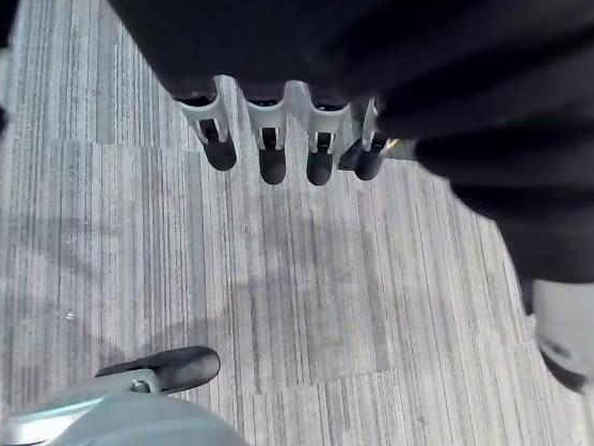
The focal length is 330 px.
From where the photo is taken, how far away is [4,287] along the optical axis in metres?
0.535

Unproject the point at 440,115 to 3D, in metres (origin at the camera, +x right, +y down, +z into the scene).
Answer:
(0.031, -0.023, 0.073)

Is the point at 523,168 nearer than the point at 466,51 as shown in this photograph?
No

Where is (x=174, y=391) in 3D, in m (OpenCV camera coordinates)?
(-0.190, 0.260, 0.496)

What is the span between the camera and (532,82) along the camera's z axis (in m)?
0.069

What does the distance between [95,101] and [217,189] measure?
27.6 centimetres

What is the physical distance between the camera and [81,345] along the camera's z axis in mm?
550

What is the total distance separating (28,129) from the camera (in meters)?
0.603

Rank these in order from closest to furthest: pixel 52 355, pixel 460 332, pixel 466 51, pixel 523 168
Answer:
pixel 466 51
pixel 523 168
pixel 52 355
pixel 460 332

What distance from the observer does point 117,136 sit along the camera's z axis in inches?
25.93

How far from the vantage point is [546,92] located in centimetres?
7.2

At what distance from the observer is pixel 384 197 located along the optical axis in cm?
84.1

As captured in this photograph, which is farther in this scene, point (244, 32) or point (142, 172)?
point (142, 172)

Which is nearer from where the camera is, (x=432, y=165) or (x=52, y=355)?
(x=432, y=165)

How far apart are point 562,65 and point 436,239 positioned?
0.862 metres

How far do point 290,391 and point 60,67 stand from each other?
0.760 meters

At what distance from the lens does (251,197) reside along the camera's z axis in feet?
2.352

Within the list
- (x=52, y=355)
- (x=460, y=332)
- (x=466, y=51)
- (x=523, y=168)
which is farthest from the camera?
(x=460, y=332)

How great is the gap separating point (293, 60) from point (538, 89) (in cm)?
5.4

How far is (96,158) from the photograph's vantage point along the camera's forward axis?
24.60 inches

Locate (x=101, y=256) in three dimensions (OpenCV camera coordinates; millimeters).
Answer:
(-343, 60, 587)

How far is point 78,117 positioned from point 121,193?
0.159 meters

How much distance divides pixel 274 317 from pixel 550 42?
0.642 meters
